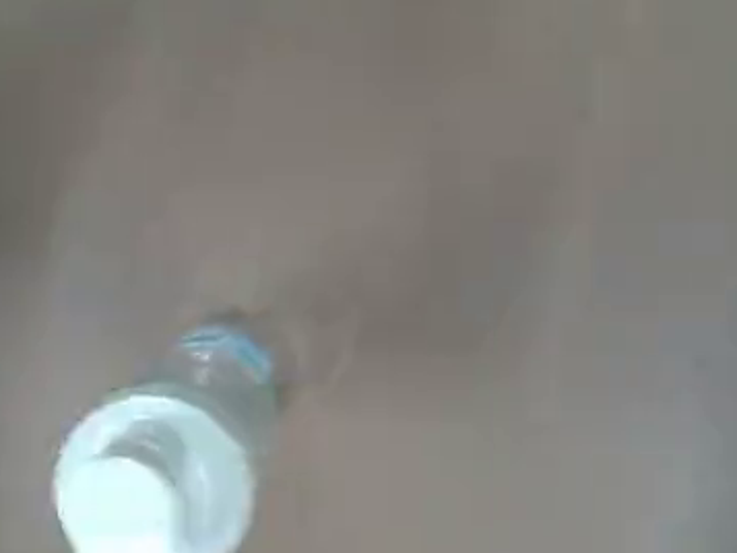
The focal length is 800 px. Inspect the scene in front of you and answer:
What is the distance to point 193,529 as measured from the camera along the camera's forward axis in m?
0.248

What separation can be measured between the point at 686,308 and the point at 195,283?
0.286 m

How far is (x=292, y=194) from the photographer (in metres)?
0.462

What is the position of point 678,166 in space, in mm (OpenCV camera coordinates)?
(176, -63, 475)

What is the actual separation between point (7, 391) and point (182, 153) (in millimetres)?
176

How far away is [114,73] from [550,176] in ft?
0.845

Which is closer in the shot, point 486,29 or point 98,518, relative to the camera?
point 98,518

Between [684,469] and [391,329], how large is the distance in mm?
193

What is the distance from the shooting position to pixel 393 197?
0.466 m

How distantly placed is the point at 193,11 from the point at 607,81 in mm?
240

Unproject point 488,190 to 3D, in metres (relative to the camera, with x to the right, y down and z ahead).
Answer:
(0.068, -0.049, 0.469)

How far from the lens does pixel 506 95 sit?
18.37 inches

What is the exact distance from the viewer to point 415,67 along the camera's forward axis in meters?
0.462

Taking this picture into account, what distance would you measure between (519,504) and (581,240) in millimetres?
160

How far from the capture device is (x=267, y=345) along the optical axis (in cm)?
46.6

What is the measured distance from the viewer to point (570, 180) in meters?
0.472

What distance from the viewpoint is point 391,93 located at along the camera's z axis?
462mm

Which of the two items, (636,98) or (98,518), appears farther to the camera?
(636,98)

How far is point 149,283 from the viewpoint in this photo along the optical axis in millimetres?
460

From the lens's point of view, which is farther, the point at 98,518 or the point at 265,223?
the point at 265,223

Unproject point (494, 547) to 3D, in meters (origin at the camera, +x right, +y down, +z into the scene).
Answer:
(0.074, 0.162, 0.482)
